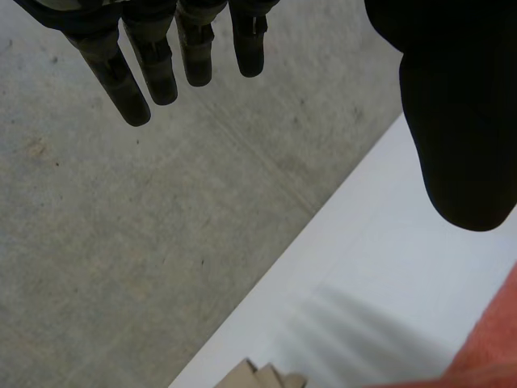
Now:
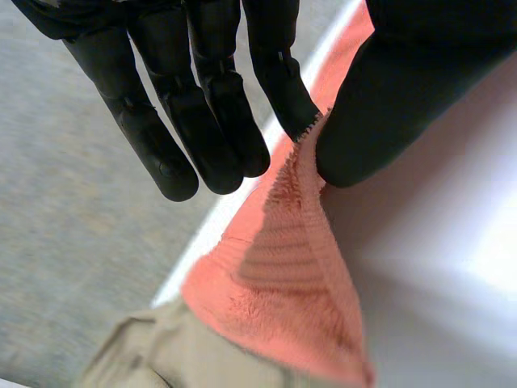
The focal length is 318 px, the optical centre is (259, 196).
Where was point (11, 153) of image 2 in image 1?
[72, 213]
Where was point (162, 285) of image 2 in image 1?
[188, 362]
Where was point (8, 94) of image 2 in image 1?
[81, 160]
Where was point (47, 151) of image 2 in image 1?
[103, 214]
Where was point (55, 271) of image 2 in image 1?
[88, 331]
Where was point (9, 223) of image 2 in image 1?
[56, 279]
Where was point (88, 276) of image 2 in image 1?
[117, 342]
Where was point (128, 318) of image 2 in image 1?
out of view
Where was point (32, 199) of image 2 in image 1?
[81, 258]
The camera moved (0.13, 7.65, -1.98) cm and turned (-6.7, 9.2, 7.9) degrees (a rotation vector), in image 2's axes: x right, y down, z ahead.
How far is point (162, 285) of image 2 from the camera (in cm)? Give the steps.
Match in image 1: (188, 362)
Lens distortion: small
Corrected for the turn = (188, 362) rotated by (6.7, -9.2, -7.9) degrees = (159, 335)
Parallax in y = 335 - 285 = 50 px
Pixels from centre = 335 - 196 = 139 px
Depth = (focal length * move down - pixels from centre * move ahead) / parallax = (318 * 7.65 - 139 * (-1.98)) / 50 = (2432.7 - (-275.22)) / 50 = 2707.92 / 50 = 54.2 cm
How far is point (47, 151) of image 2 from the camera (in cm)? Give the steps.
Match in image 1: (103, 214)
Lens distortion: small
Corrected for the turn = (103, 214) rotated by (6.7, -9.2, -7.9) degrees = (36, 204)
Parallax in y = 204 - 151 = 53 px
Pixels from centre = 204 - 196 = 8 px
Depth = (focal length * move down - pixels from centre * move ahead) / parallax = (318 * 7.65 - 8 * (-1.98)) / 53 = (2432.7 - (-15.84)) / 53 = 2448.54 / 53 = 46.2 cm
